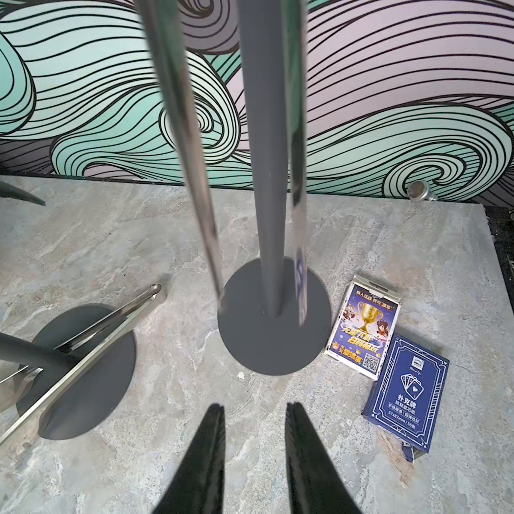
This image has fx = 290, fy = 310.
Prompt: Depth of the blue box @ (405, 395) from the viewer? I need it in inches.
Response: About 11.8 in from the camera.

